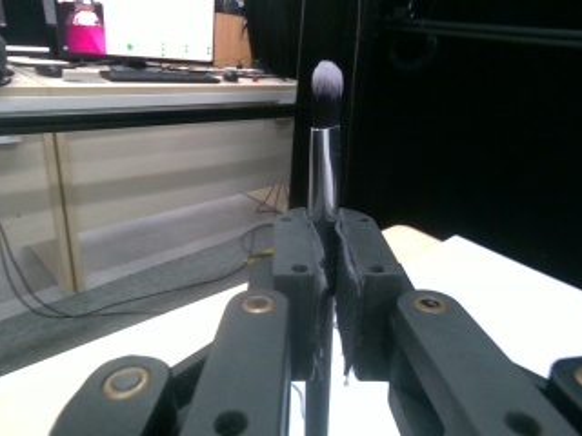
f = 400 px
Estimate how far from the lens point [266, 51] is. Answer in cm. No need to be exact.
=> Estimated at 211 cm.
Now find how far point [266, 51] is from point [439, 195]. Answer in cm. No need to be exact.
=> Around 126 cm.
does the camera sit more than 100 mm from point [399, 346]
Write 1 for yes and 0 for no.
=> 0
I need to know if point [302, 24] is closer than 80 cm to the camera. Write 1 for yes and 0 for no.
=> 0
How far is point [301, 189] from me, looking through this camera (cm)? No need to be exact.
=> I'd say 153 cm.
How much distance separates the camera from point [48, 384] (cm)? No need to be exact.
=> 34 cm from the camera.
